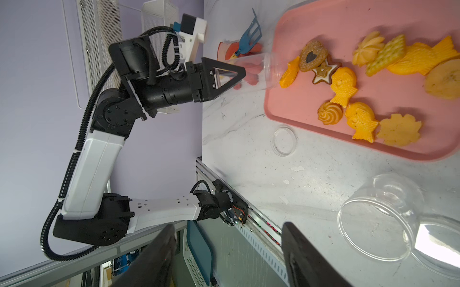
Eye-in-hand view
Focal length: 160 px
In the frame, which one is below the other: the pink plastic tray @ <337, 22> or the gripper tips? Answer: The gripper tips.
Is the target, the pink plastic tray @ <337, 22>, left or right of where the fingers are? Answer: Right.
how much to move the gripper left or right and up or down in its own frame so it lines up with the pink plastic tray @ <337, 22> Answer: Right by 7.5in, up by 5.3in.
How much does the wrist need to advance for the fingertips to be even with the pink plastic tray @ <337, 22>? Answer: Around 10.8in.
